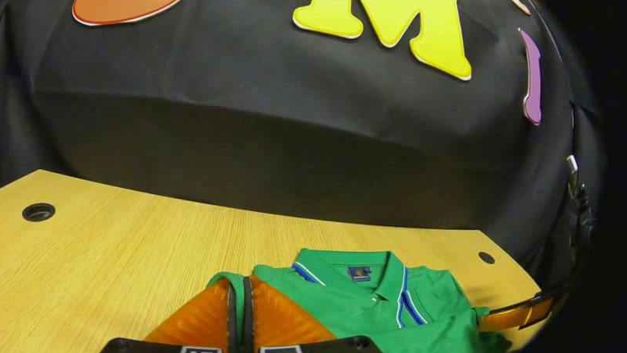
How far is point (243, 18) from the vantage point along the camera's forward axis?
0.298 meters

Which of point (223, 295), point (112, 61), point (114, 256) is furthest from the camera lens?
point (112, 61)

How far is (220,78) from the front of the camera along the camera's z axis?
1.029ft

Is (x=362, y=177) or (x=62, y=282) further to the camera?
(x=362, y=177)

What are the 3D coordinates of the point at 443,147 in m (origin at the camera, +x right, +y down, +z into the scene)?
(0.248, -0.059, 0.420)

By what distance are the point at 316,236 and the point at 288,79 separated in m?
0.275

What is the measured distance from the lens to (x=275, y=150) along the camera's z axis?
369 mm

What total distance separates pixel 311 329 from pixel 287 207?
1.102 feet

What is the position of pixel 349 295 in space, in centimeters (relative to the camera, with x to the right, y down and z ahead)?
(4.8, 14.7, 24.9)

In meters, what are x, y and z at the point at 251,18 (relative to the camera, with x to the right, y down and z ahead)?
(-0.072, -0.274, 0.301)

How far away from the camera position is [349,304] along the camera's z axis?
23.6 centimetres

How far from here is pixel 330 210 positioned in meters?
0.443

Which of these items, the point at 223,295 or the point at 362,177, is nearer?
the point at 223,295

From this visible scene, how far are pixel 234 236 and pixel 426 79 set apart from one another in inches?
16.64

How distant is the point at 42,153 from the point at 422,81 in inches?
28.70

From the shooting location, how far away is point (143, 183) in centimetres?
34.5

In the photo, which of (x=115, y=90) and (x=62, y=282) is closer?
(x=62, y=282)

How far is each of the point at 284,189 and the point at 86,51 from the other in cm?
44.2

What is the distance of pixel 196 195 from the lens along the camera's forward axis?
37.8cm

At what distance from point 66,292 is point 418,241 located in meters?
0.543

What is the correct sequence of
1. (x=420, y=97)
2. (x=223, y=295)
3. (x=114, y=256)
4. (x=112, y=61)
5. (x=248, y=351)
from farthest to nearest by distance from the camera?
(x=420, y=97) → (x=112, y=61) → (x=114, y=256) → (x=223, y=295) → (x=248, y=351)

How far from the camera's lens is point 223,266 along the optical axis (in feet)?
0.839

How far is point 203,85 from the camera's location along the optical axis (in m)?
0.310
